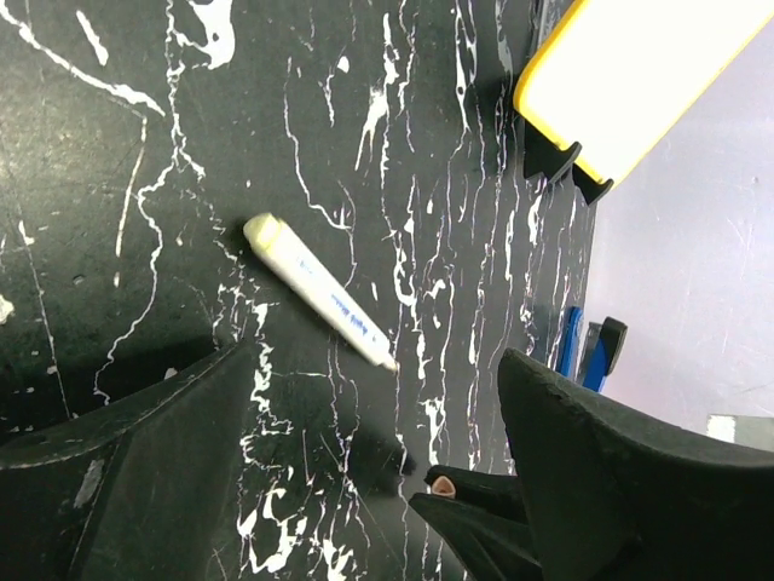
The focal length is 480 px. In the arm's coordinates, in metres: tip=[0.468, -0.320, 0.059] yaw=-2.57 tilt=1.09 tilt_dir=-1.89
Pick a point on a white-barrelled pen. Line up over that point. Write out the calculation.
White-barrelled pen: pixel (272, 239)
Where the gripper would land: (276, 327)
Offset right in the image ≈ -0.009 m
Offset up in the image ≈ 0.034 m
Image right, in the arm's axes = (cos(yaw), sin(yaw)) = (cos(-2.57), sin(-2.57)) = (-0.841, -0.541)
Image up, in the arm's axes = (-sin(yaw), cos(yaw)) = (0.541, -0.841)
Move = offset right * image right + offset up * image up = -0.009 * (-0.841, -0.541) + 0.034 * (0.541, -0.841) = (0.026, -0.024) m
New position = tip + move = (0.468, -0.320) + (0.026, -0.024) = (0.494, -0.344) m
Distance to move = sqrt(0.026^2 + (-0.024)^2) = 0.035 m
Lined up before moving (within 0.02 m)? 0.035 >= 0.02, so no
